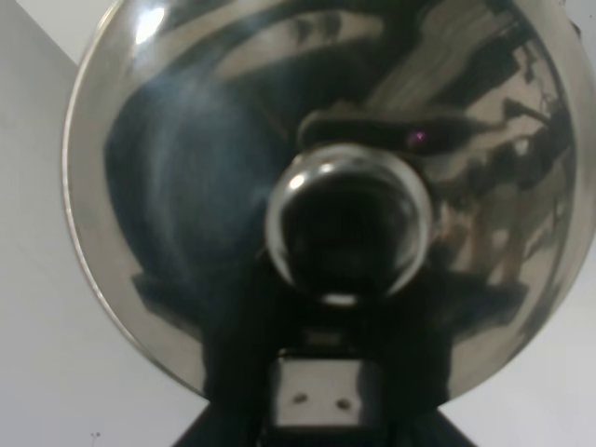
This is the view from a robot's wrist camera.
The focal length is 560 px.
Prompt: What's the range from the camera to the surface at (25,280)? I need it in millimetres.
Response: around 363 millimetres

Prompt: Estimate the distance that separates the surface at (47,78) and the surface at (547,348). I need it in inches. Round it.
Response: around 12 inches

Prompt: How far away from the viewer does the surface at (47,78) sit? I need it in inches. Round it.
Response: around 13 inches

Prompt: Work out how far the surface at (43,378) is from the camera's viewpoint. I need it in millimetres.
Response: around 358 millimetres

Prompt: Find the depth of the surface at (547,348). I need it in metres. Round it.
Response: around 0.26 metres

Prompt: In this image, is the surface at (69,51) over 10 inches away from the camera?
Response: yes

